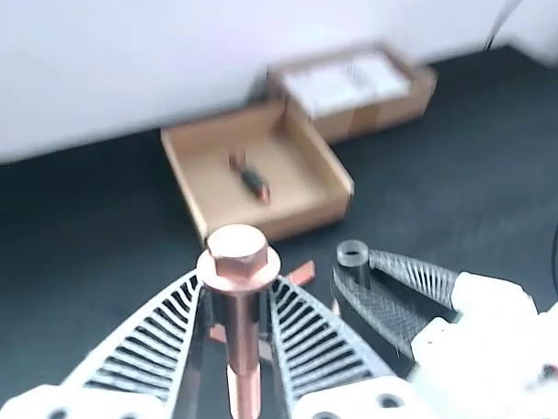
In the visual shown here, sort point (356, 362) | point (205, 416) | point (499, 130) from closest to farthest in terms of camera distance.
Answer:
point (356, 362) → point (205, 416) → point (499, 130)

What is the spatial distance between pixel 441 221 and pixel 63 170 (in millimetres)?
419

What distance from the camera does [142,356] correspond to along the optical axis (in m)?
0.089

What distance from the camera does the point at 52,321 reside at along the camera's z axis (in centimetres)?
33.9

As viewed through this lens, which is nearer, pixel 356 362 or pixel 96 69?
pixel 356 362

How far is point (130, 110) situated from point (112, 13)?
0.116 meters

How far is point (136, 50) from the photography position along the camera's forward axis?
0.451 meters

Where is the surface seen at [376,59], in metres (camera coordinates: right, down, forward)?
(0.138, -0.213, 0.597)

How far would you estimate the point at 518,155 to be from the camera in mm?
570

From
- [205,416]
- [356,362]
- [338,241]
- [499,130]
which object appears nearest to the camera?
[356,362]

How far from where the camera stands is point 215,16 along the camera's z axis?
0.465 metres

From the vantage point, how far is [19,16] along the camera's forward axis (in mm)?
375

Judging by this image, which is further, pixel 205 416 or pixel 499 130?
pixel 499 130

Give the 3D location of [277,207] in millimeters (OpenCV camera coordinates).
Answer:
(-2, -2, 447)

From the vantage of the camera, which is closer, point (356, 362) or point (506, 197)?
point (356, 362)

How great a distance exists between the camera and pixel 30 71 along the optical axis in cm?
41.6

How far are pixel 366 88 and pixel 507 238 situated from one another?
24.5cm

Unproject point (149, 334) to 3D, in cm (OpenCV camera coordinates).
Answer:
(-2.9, 2.8, 9.4)

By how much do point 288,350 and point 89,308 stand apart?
1.011ft

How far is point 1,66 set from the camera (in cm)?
40.0

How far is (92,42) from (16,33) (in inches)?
2.66

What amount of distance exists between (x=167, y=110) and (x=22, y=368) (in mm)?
326

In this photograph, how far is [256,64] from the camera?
537 mm
